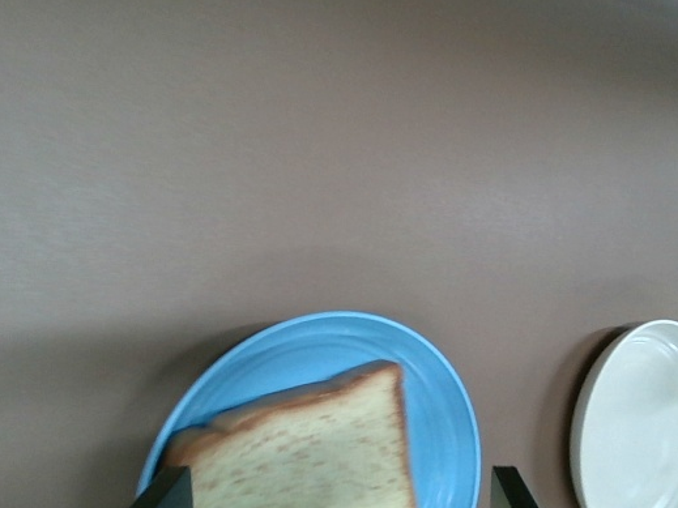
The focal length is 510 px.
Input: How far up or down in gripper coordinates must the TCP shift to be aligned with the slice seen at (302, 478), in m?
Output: down 0.049 m
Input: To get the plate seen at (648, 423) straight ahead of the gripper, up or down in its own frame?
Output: down
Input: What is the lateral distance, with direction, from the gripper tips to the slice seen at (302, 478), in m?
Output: left 0.028 m
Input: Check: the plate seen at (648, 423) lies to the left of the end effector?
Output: no
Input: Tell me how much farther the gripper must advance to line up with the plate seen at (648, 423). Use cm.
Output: about 28.6 cm
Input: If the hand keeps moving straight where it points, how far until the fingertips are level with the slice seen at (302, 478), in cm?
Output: about 9.9 cm
